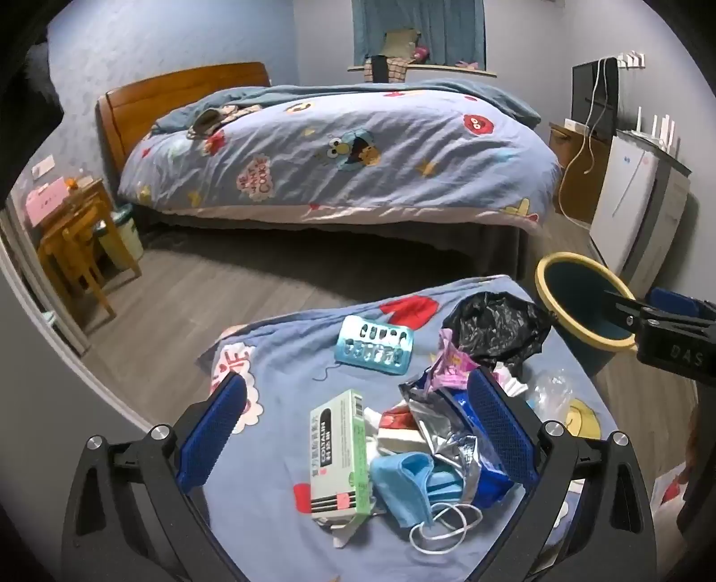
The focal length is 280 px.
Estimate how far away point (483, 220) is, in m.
0.50
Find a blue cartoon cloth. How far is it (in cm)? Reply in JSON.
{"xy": [257, 485], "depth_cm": 23.0}
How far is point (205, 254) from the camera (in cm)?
104.1
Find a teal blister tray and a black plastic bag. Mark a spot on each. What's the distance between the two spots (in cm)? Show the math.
Teal blister tray: pixel (366, 344), depth ≈ 36.2 cm
Black plastic bag: pixel (496, 328), depth ≈ 32.5 cm
Offset in the image plane ≈ 16.9 cm
Depth offset = 36.2 - 32.5 = 3.7 cm
Total distance = √(offset in the image plane² + depth offset²) = √(16.9² + 3.7²) = 17.3 cm
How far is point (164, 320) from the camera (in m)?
0.77
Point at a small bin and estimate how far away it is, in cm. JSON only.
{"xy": [570, 281], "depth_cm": 48.5}
